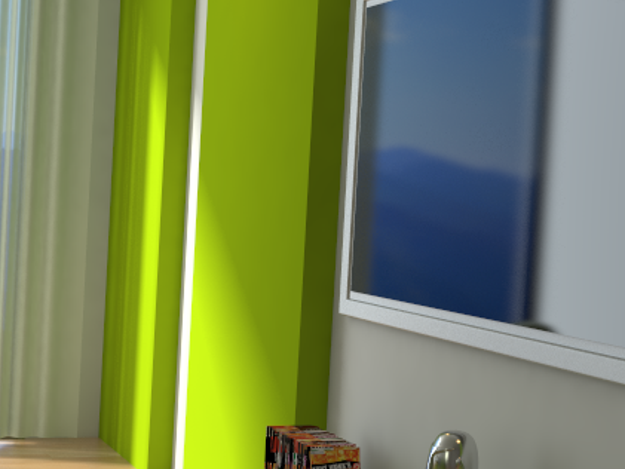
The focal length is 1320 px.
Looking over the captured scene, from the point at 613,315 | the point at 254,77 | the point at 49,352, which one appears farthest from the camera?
the point at 49,352

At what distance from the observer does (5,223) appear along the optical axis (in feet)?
19.2

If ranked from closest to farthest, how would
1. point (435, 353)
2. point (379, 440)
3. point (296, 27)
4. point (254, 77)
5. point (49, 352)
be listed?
point (435, 353) → point (379, 440) → point (296, 27) → point (254, 77) → point (49, 352)

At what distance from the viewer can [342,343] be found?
3.83 m

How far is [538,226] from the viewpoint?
9.18 ft

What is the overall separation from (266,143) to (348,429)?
3.24 ft

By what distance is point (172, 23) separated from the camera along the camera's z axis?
5325mm

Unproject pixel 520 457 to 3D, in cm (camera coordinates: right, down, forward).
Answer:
(46, 49, 288)

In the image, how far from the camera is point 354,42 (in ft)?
12.6

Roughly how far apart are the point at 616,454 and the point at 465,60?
1.05m

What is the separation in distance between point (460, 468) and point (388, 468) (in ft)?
2.34

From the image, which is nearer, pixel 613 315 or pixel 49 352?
pixel 613 315

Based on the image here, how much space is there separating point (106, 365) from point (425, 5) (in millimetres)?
3254

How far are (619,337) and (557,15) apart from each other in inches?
27.9

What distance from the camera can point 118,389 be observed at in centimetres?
588

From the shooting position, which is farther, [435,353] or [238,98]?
[238,98]

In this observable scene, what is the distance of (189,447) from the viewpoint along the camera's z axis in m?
4.83

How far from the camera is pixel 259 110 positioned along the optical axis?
428 cm

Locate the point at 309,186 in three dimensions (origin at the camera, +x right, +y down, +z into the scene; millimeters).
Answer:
(-9, -141, 3852)

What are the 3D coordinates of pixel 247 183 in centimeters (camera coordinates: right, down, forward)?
(-22, -17, 436)

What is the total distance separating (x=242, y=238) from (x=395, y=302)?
3.43ft

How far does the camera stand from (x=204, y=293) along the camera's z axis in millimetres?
4745

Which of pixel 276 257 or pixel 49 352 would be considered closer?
pixel 276 257
